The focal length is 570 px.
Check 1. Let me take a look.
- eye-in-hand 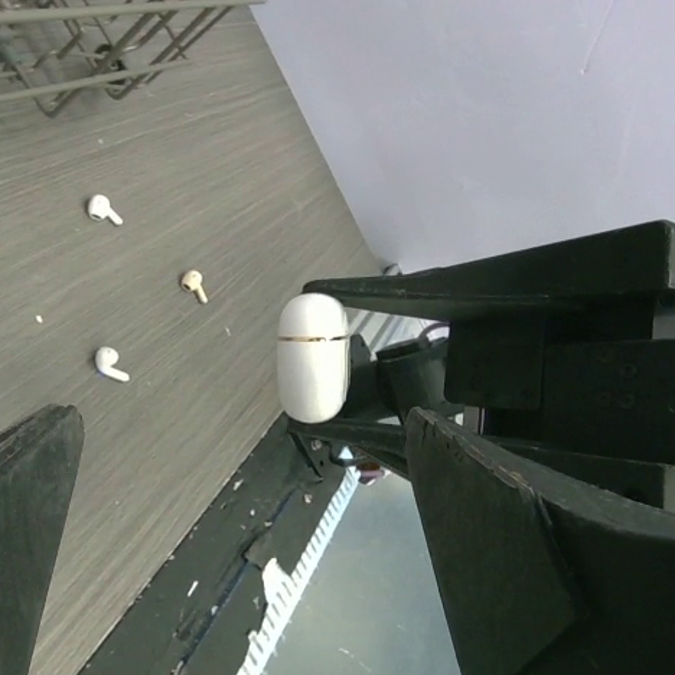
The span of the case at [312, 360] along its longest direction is 43 mm.
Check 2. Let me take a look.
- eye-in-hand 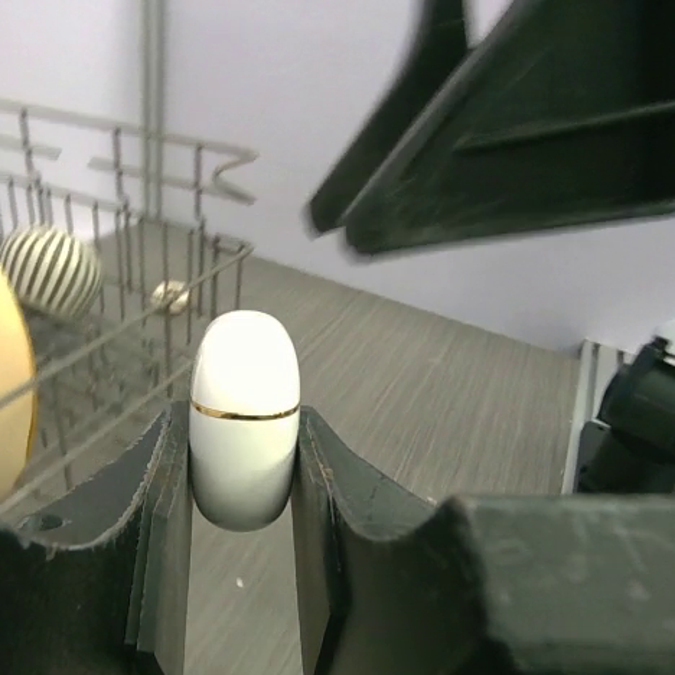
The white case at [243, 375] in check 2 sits 111 mm from the camera.
